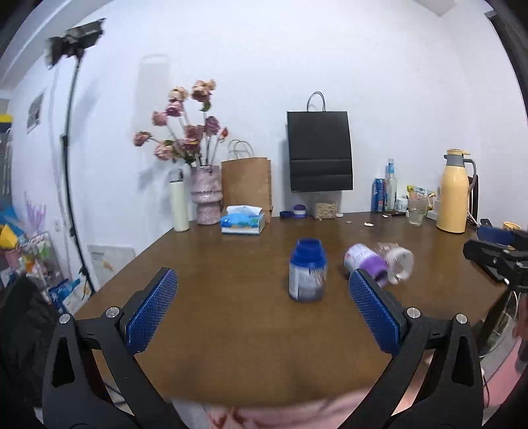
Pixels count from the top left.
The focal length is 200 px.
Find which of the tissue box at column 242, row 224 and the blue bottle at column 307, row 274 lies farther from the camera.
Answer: the tissue box
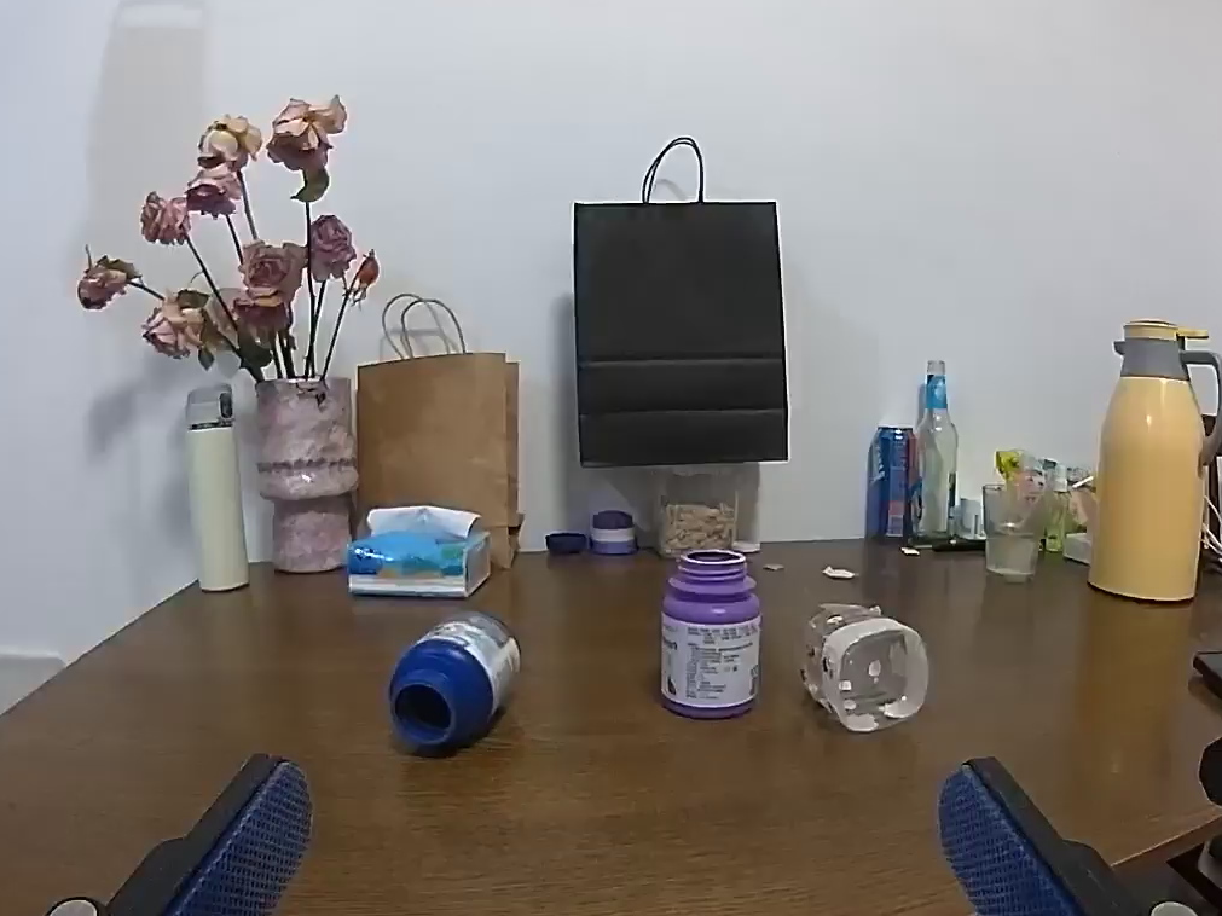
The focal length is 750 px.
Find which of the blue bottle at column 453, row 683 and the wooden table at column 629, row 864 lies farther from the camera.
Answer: the blue bottle
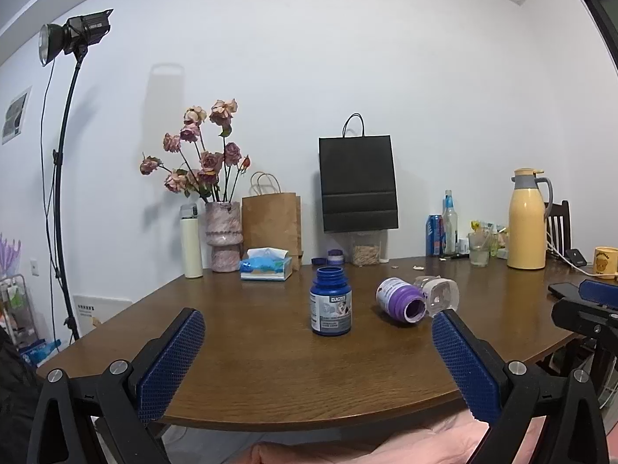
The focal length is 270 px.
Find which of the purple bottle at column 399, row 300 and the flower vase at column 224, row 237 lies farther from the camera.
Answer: the flower vase
